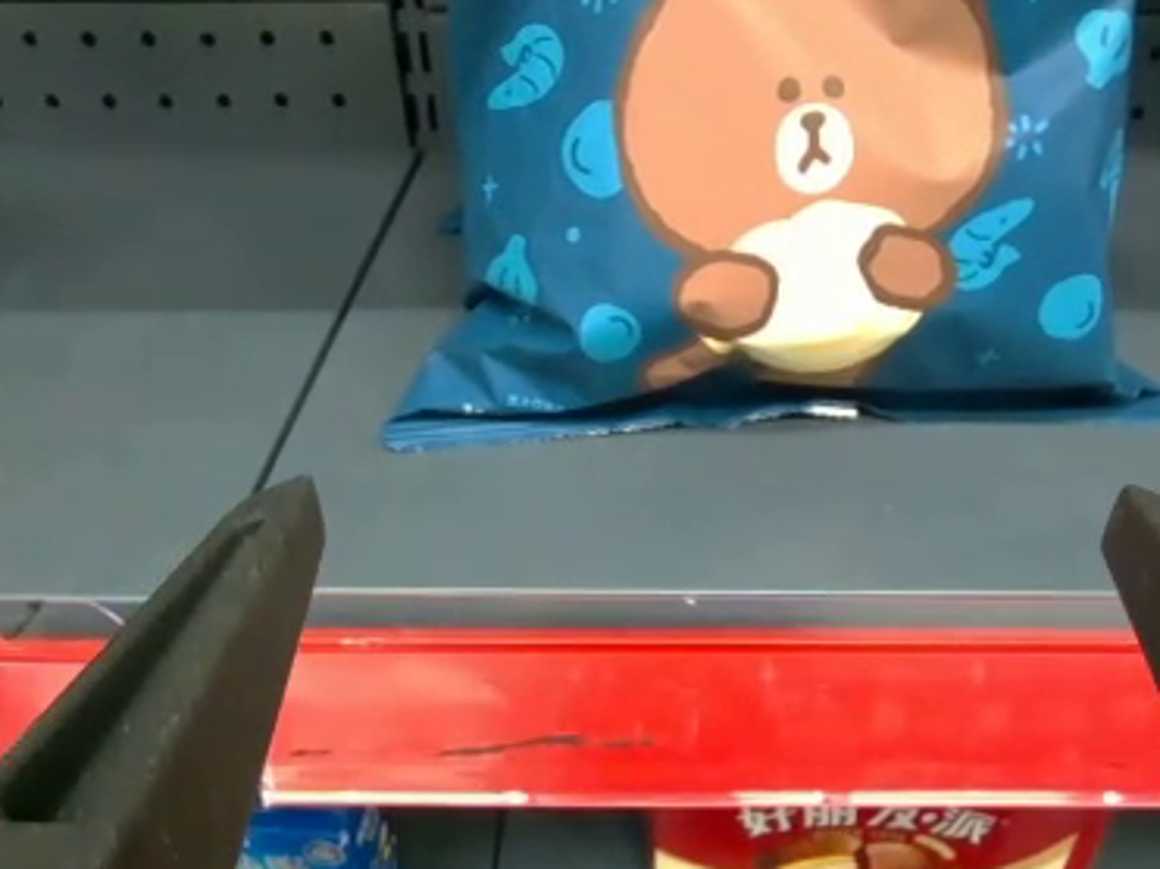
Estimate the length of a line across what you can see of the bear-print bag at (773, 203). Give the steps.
Real size ≈ 17.2 cm
Edge pixels: (464, 216), (1117, 189)
Size in pixels = √((1117 - 464)² + (216 - 189)²) = 654 px
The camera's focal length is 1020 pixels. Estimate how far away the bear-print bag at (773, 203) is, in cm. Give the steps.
Depth = focal length · real size / size in pixels = 1020 · 17.2 / 654 = 26.8 cm
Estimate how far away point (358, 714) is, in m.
0.24
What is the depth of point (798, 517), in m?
0.25
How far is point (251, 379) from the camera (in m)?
0.31
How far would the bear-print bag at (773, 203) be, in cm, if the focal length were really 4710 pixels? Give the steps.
Depth = focal length · real size / size in pixels = 4710 · 17.2 / 654 = 123.9 cm
